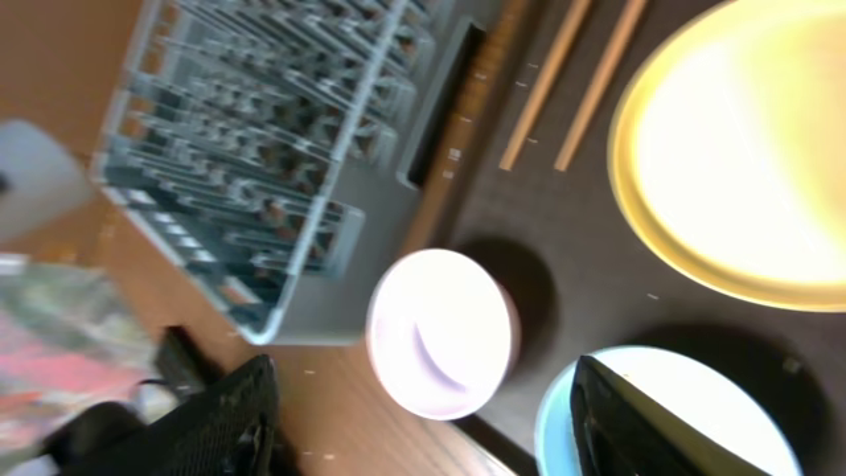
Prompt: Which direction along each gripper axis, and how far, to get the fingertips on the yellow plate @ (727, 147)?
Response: Right 187 mm, up 13 mm, forward 188 mm.

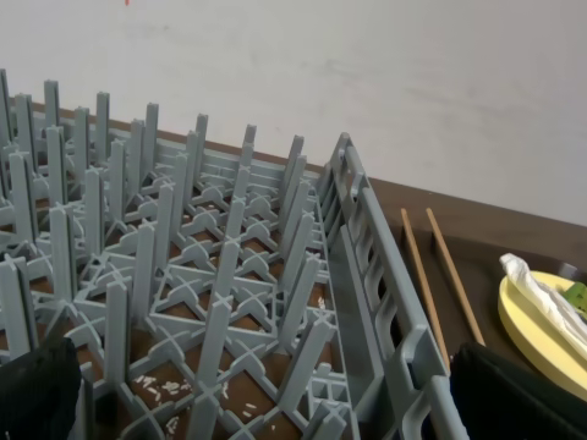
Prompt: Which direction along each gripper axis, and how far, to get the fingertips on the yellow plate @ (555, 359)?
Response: Right 262 mm, down 198 mm, forward 194 mm.

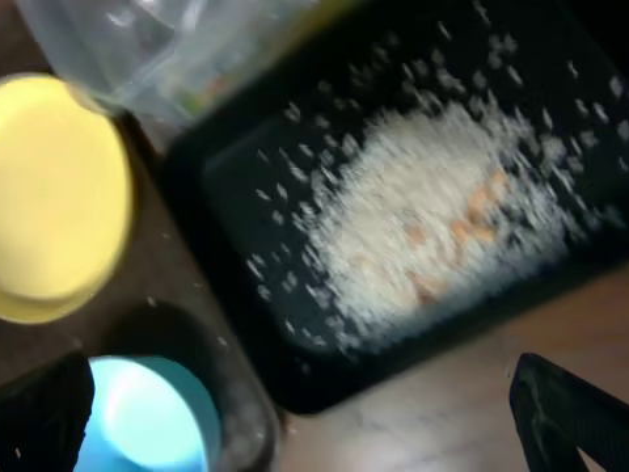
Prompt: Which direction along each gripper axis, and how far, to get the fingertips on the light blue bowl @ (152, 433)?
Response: Left 105 mm, down 187 mm, forward 146 mm.

